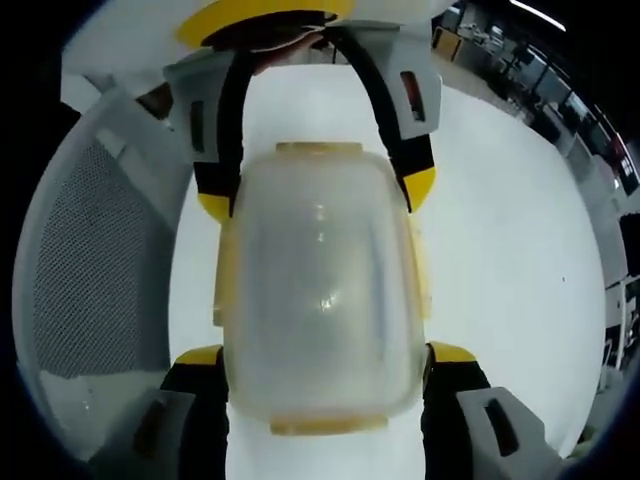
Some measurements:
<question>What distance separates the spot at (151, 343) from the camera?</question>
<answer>~15.4 centimeters</answer>
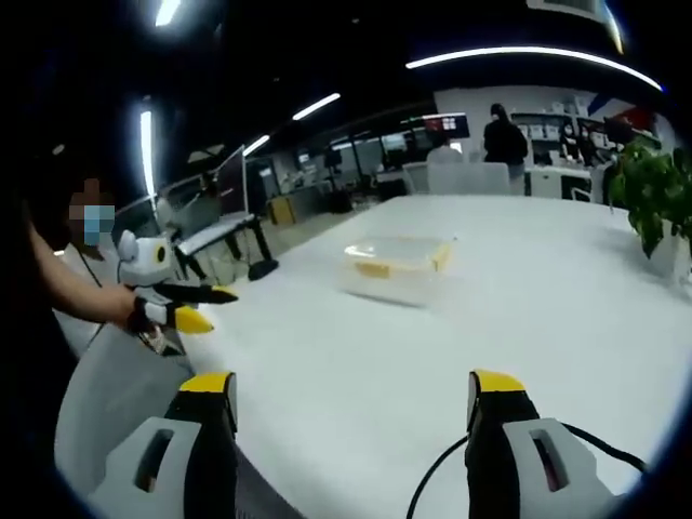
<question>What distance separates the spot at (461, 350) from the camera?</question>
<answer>~24.0 centimeters</answer>
